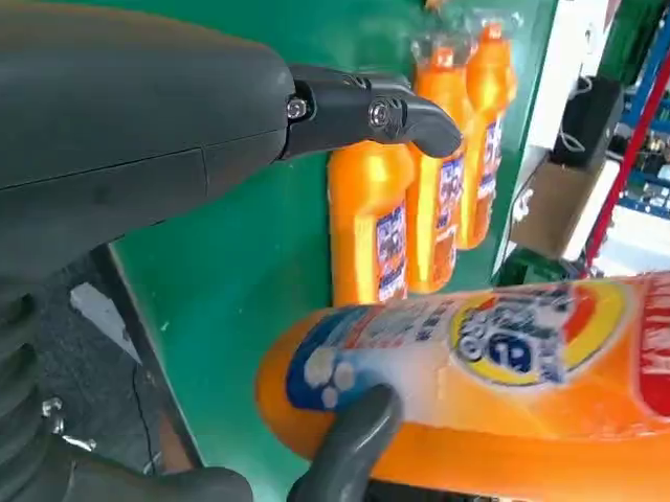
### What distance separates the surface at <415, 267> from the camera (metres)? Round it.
about 0.54m

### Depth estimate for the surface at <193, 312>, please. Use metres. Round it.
about 0.33m

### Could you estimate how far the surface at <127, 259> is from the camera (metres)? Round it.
about 0.27m

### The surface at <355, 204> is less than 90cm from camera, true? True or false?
true

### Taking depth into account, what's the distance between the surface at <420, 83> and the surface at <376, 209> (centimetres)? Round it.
about 15cm

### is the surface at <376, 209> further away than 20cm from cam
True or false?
true

